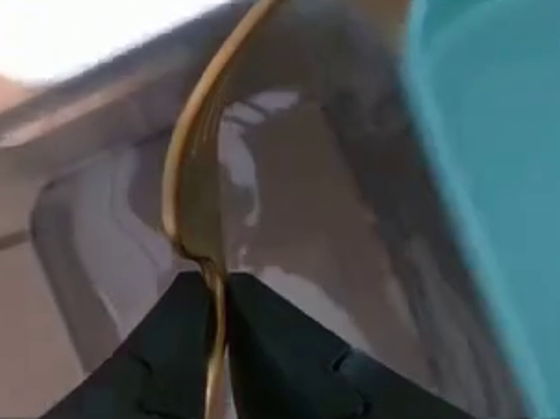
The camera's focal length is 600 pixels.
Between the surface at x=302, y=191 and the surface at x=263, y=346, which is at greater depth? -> The surface at x=302, y=191.
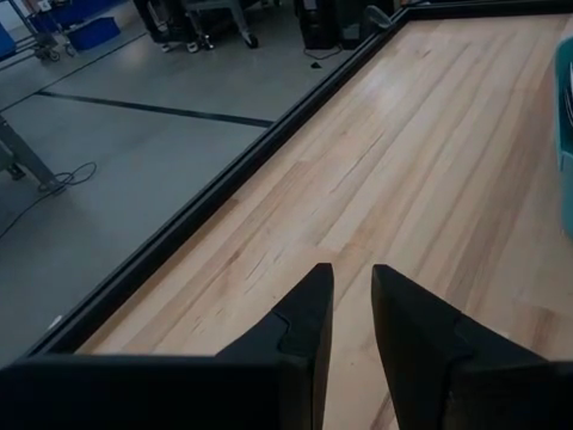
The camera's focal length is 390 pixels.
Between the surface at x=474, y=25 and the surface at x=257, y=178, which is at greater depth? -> The surface at x=474, y=25.
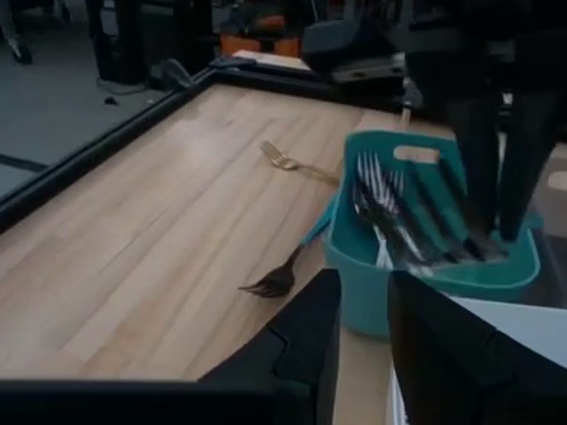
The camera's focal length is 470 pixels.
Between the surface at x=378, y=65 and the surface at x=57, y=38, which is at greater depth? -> The surface at x=57, y=38.
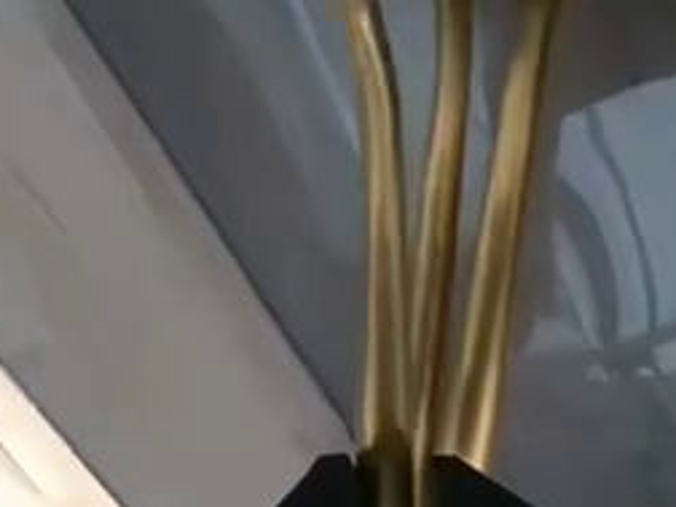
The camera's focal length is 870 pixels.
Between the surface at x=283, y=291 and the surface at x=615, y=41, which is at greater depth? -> The surface at x=283, y=291.
